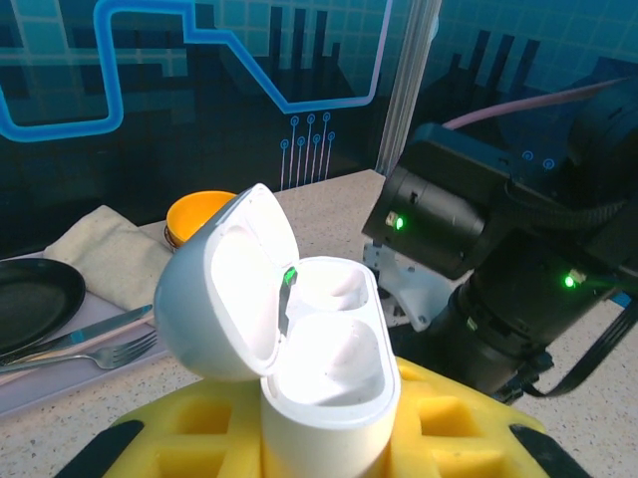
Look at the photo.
Q: Which of the surface at (539, 169) and the white charging case at (334, 369) is at the front, depth-wise? Answer in JSON.
A: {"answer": "white charging case at (334, 369)"}
Q: Depth reading at the surface at (469, 34) in inches? Answer in JSON.
A: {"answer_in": 26.6}
Q: Checking: how far is the surface at (535, 344) from the white charging case at (334, 369) in inches? Answer in JSON.
A: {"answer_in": 7.2}
Q: What's the camera depth reading for the surface at (132, 261) in inches? Answer in JSON.
A: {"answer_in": 17.9}
Q: Depth reading at the surface at (546, 216) in inches? Answer in JSON.
A: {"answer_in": 6.5}
